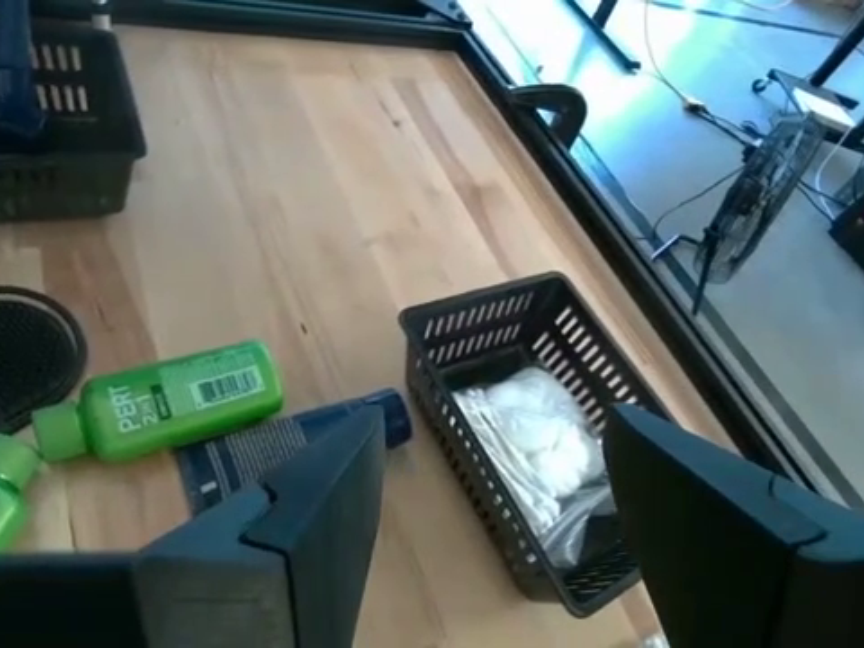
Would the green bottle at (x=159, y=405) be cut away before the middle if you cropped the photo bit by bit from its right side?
no
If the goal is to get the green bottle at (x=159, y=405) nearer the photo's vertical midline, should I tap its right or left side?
left
